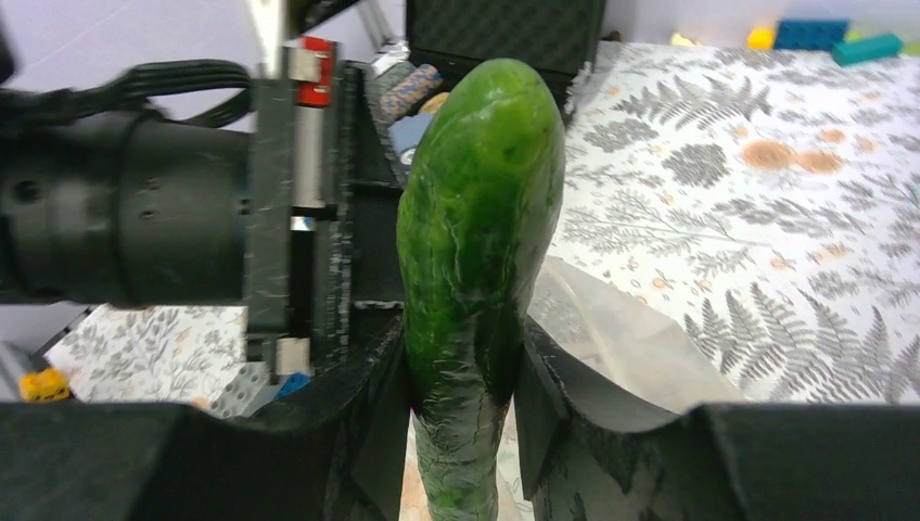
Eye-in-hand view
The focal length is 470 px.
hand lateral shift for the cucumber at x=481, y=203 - right 0.3 cm
